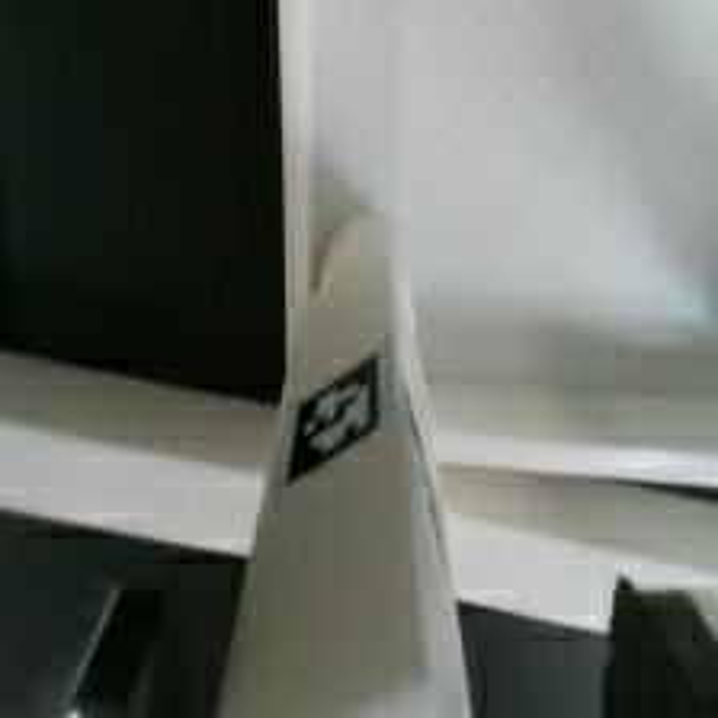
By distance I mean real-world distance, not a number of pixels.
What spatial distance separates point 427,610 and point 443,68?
5.05 inches

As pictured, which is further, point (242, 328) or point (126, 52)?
point (242, 328)

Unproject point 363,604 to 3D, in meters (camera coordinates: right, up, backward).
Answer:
(0.000, -0.019, -0.068)

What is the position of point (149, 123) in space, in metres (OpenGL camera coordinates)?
(-0.074, 0.045, -0.176)

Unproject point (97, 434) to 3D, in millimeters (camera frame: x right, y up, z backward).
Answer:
(-91, -16, -174)

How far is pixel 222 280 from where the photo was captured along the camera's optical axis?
0.618 feet

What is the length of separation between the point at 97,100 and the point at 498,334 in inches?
5.90

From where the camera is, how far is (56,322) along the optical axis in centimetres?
19.3

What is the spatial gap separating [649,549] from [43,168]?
8.97 inches

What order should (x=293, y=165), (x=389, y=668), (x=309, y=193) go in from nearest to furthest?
(x=389, y=668) → (x=293, y=165) → (x=309, y=193)

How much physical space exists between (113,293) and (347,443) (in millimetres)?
133

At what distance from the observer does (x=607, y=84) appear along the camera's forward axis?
0.17 metres

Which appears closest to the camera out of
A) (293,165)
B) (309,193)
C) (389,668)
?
(389,668)

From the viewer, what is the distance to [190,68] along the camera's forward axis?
6.76 inches

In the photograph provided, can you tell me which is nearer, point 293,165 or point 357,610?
point 357,610

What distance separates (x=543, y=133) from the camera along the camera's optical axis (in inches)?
6.83

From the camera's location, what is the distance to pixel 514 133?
174 mm

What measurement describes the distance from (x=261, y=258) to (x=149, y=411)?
51 millimetres

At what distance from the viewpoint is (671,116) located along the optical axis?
0.17 meters

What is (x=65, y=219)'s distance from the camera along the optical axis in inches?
7.25

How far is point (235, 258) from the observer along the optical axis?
0.19 meters

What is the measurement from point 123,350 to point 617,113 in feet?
0.61

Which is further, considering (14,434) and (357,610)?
(14,434)
